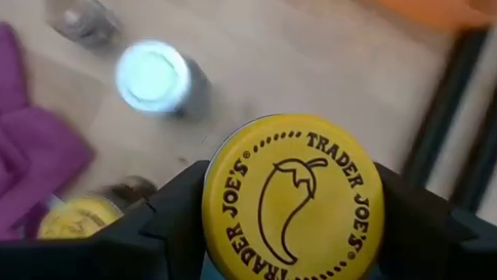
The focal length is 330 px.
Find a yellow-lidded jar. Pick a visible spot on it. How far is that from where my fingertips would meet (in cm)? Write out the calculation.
Where the fingertips would meet: pixel (291, 174), depth ≈ 10.9 cm
Yellow-lidded jar: pixel (293, 201), depth ≈ 8.3 cm
Ahead = object depth - fingertip depth = 8.3 - 10.9 = -2.6 cm
Right of the fingertips ≈ -0.2 cm
Down from the fingertips ≈ 0.2 cm
Distance = √(ahead² + right² + down²) = √((-2.6)² + (-0.2)² + 0.2²) = 2.6 cm
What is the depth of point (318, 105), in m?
0.32
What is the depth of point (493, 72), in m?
0.32
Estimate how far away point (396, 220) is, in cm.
7.7
